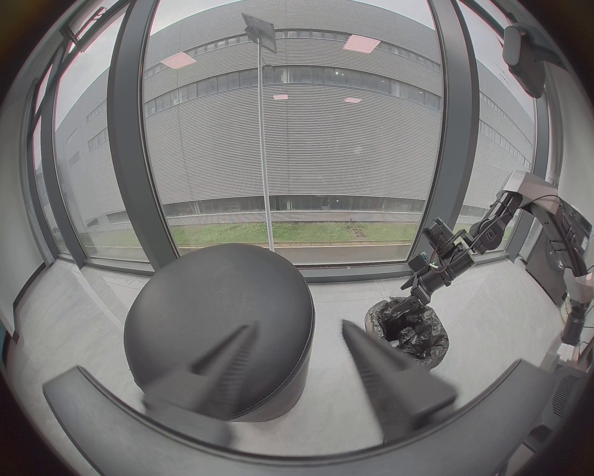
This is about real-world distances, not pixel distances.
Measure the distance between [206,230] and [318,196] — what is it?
0.577 m

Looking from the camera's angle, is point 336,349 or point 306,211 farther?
point 306,211

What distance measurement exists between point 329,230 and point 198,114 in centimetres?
78.1

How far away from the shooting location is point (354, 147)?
58.1 centimetres

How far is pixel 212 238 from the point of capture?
770 mm

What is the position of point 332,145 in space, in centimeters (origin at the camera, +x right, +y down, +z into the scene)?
(14.0, -37.4, 57.7)

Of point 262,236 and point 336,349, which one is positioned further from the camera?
point 262,236

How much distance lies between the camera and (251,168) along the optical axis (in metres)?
0.613

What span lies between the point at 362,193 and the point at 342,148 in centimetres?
21.8

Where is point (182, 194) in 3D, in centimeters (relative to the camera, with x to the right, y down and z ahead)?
(-54.6, -21.0, 64.5)

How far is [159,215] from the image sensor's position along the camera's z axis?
653 millimetres

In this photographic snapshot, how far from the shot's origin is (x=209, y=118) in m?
0.494

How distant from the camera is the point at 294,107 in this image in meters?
0.502

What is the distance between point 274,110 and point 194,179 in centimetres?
44.8

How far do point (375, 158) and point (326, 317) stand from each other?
2.350 feet

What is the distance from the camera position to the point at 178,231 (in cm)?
74.2

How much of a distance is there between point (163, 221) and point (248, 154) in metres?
0.568

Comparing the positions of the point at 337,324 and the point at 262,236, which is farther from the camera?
the point at 262,236

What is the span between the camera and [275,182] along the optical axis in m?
0.647

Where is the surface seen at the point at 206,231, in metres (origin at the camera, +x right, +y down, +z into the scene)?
(-0.467, -0.038, 0.750)

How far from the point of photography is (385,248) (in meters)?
0.835
